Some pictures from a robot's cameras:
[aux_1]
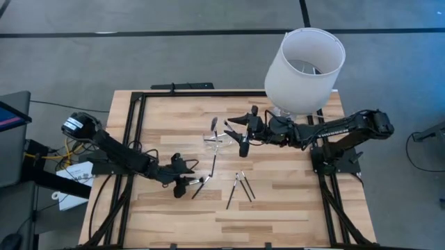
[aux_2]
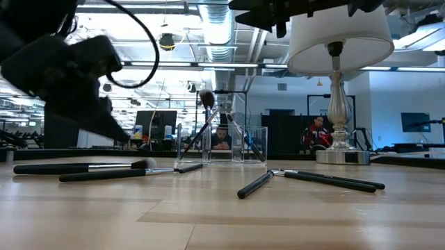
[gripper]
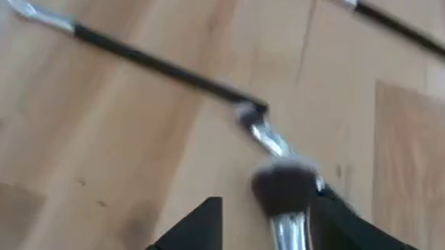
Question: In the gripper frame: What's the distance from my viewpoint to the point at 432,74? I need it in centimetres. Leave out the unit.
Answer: 22.2

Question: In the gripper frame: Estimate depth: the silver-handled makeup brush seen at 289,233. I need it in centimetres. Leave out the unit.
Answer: 15.2

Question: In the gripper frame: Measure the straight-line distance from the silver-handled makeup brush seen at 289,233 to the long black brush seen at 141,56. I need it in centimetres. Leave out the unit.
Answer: 11.5

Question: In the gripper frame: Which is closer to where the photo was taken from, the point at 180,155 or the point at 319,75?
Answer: point at 180,155

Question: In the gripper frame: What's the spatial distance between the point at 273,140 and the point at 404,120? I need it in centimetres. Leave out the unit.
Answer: 7.8

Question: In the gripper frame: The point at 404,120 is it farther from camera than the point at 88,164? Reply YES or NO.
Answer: YES

